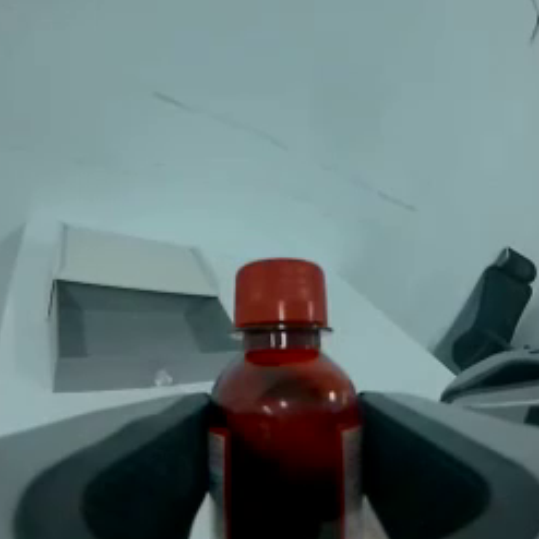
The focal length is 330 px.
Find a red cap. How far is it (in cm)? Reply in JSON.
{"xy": [276, 293], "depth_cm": 11.0}
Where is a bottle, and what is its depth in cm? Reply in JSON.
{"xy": [286, 424], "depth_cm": 9.1}
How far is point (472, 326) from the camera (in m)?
1.948
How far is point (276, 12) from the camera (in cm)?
59.0
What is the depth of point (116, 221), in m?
0.617
